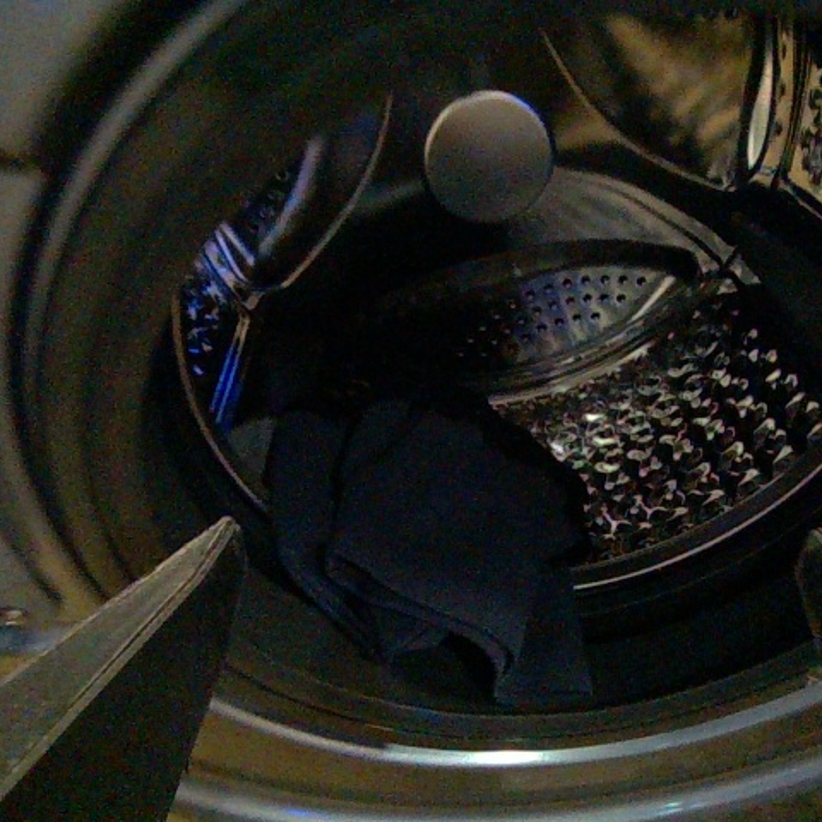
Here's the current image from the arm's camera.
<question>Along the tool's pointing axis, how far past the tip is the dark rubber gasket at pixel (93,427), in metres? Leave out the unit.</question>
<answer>0.093</answer>
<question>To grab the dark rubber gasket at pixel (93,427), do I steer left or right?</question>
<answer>left</answer>
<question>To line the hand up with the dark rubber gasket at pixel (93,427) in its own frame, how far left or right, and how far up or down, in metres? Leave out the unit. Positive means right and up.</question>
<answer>[-0.115, -0.034]</answer>
